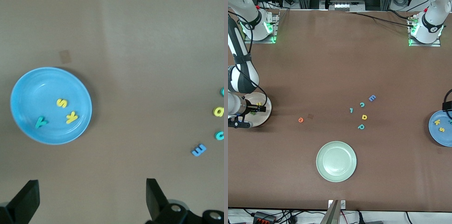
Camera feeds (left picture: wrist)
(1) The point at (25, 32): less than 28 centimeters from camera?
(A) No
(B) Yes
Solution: (A)
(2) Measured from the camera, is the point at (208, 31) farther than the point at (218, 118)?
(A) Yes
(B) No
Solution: (B)
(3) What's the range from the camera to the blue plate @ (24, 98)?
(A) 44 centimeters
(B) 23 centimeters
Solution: (A)
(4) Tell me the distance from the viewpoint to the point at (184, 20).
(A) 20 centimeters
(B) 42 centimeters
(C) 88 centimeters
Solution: (B)
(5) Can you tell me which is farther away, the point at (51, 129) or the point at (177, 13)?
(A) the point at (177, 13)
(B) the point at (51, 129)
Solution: (B)
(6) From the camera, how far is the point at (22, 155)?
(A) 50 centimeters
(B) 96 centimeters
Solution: (A)
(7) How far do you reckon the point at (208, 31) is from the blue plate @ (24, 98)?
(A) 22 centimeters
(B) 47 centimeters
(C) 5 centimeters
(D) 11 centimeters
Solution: (B)
